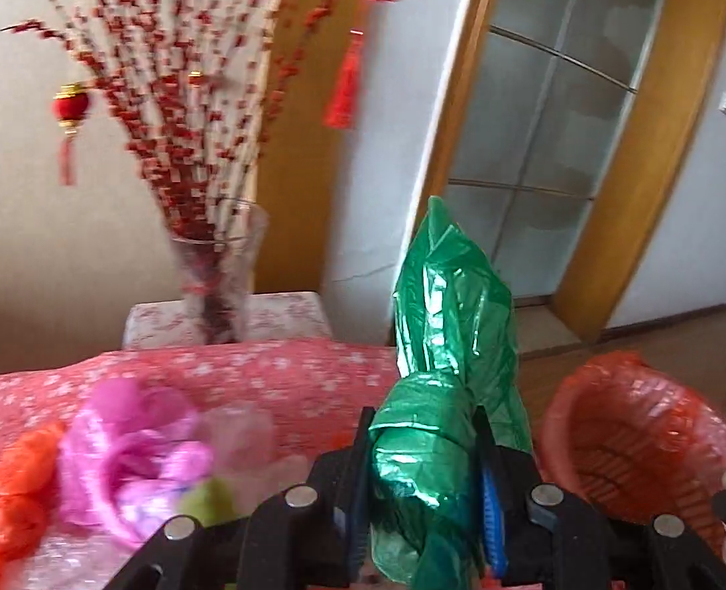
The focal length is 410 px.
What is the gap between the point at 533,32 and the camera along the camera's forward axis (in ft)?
3.30

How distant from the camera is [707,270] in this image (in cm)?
168.9

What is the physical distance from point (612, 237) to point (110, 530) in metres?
1.73

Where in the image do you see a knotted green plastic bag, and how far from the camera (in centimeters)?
(449, 338), 12.5 centimeters

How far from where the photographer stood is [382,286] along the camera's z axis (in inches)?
40.58

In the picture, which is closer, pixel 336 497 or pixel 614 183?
pixel 336 497

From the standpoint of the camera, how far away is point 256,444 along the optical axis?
0.27m

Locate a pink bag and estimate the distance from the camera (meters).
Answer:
(128,451), 0.191 meters

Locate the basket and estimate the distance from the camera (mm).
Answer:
(632, 445), 415 mm

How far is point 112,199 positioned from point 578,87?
1.44 m

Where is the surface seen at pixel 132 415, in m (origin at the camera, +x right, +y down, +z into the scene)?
(-0.164, 0.079, 0.242)

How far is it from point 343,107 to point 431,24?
537mm

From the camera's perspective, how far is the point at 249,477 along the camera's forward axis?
0.661 ft

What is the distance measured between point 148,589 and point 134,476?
0.16 metres

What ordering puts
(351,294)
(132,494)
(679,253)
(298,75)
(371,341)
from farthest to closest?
1. (679,253)
2. (371,341)
3. (351,294)
4. (298,75)
5. (132,494)

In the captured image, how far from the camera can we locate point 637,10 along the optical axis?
38.76 inches

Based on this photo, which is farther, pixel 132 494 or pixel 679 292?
pixel 679 292

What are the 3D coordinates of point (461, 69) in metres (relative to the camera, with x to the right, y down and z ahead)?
(0.185, -0.469, 0.733)

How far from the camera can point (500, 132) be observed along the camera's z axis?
1.21 meters

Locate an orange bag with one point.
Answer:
[2, 504]

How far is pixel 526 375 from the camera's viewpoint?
1396 mm
